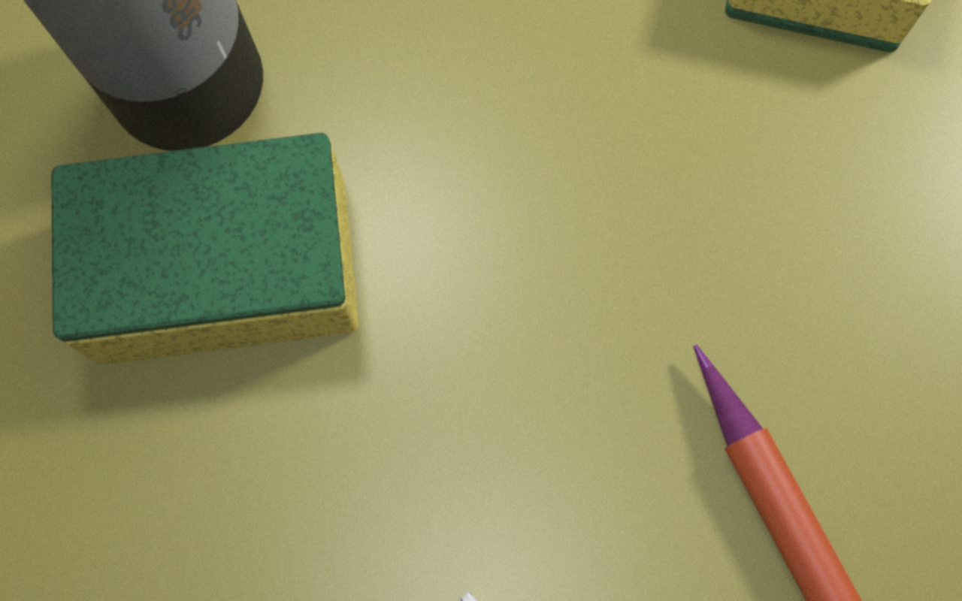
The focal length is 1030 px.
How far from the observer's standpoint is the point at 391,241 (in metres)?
0.376

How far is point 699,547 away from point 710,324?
0.078m

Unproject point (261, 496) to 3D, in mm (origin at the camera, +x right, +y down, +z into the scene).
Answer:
(-75, 67, 350)

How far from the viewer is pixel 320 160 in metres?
0.342

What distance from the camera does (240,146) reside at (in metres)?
0.344

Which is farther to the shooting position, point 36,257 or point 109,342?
point 36,257

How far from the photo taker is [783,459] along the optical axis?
338mm

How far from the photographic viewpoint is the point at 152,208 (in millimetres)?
338

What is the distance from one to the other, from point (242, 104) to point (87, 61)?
65mm

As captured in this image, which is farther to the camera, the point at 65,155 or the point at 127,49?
the point at 65,155

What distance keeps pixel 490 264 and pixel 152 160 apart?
0.122 m

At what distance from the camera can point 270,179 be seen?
341mm

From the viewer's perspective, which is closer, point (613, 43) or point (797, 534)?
point (797, 534)

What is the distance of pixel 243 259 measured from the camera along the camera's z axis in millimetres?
333

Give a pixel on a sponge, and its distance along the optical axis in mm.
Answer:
(201, 249), 334 mm

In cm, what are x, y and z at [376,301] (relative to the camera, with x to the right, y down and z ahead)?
(-3.7, 0.0, 36.9)

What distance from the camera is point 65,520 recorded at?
0.348 metres

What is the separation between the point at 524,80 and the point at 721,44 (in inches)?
3.06
